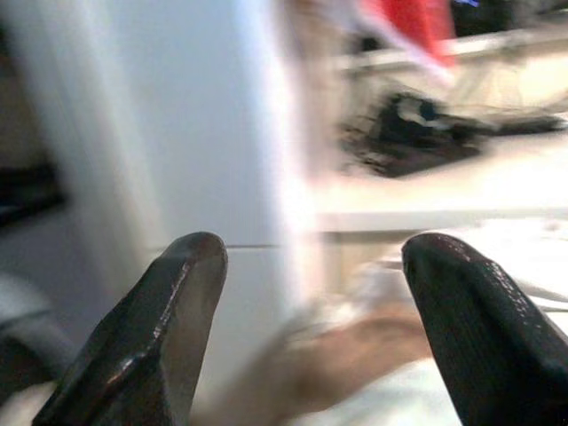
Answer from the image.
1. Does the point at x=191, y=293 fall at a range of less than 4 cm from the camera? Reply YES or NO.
NO
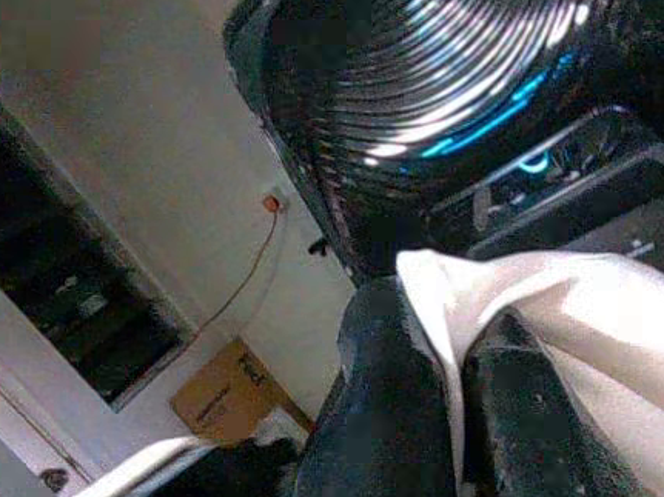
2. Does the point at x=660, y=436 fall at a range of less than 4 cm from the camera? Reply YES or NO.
NO
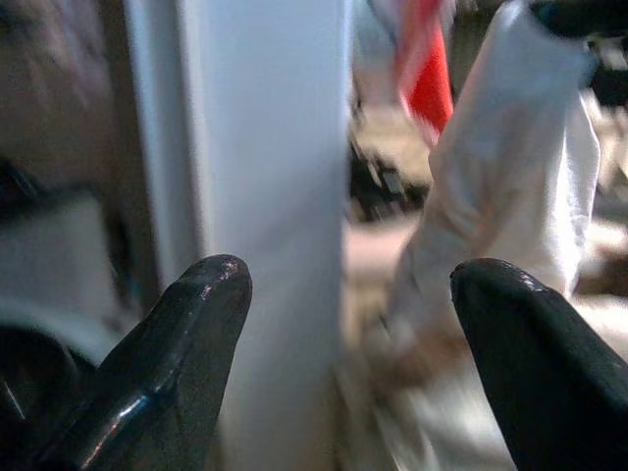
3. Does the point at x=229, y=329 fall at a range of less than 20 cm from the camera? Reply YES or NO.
YES
